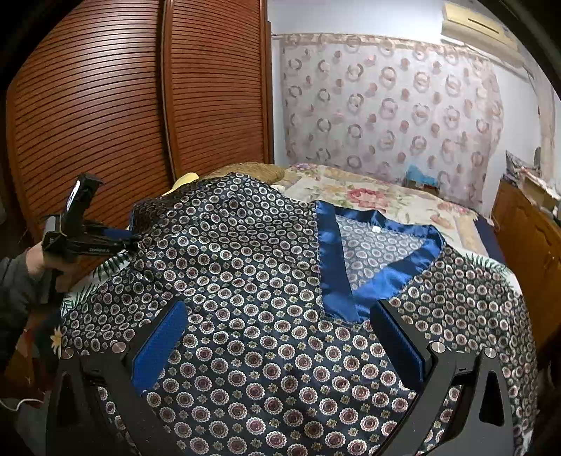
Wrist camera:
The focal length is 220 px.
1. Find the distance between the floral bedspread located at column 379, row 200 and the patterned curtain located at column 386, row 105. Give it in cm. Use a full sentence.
A straight line from the floral bedspread located at column 379, row 200 to the patterned curtain located at column 386, row 105 would be 117.7 cm long.
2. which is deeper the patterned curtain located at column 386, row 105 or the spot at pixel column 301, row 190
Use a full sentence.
Ranking the patterned curtain located at column 386, row 105 and the spot at pixel column 301, row 190 by depth, the farther comes out as the patterned curtain located at column 386, row 105.
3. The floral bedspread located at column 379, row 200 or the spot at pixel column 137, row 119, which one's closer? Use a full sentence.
When the spot at pixel column 137, row 119 and the floral bedspread located at column 379, row 200 are compared by distance to the camera, the closer is the spot at pixel column 137, row 119.
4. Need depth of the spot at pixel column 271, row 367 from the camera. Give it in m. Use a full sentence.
The spot at pixel column 271, row 367 sits 0.166 m from the camera.
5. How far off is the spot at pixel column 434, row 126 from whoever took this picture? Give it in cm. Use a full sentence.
The distance from the camera to the spot at pixel column 434, row 126 is 136.9 cm.
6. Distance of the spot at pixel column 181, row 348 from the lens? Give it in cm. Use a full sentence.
The distance between the lens and the spot at pixel column 181, row 348 is 17.6 cm.
